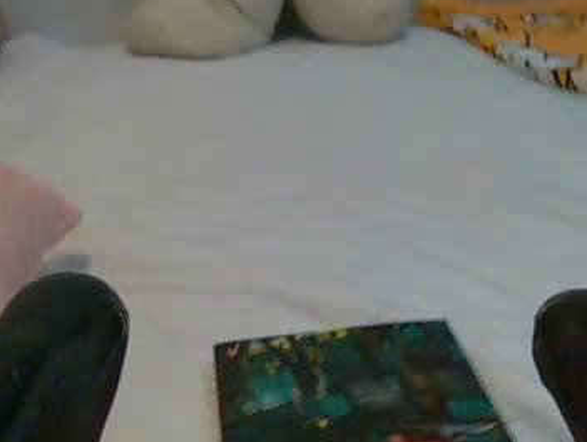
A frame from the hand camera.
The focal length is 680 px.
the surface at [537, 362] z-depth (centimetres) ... 10.6
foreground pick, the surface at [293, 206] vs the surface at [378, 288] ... surface at [378, 288]
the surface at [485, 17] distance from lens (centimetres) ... 124.1
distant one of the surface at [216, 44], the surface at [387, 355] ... surface at [216, 44]
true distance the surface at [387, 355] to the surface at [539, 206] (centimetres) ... 27.3
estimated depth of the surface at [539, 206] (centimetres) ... 58.9
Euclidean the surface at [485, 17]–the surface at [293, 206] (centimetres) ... 81.7
